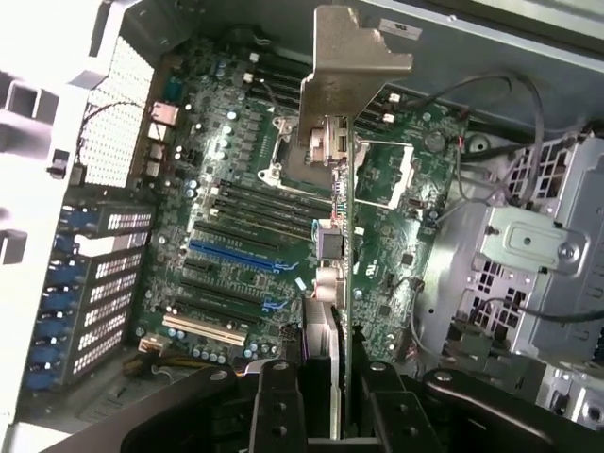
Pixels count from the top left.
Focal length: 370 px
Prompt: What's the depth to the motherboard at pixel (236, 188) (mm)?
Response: 377 mm

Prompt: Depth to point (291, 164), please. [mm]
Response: 378 mm

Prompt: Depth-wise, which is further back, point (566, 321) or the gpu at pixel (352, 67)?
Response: Point (566, 321)

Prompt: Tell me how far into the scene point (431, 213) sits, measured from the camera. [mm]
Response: 383 mm

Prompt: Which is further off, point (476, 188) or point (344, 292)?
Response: Point (476, 188)

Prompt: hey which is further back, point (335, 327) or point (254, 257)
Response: Point (254, 257)

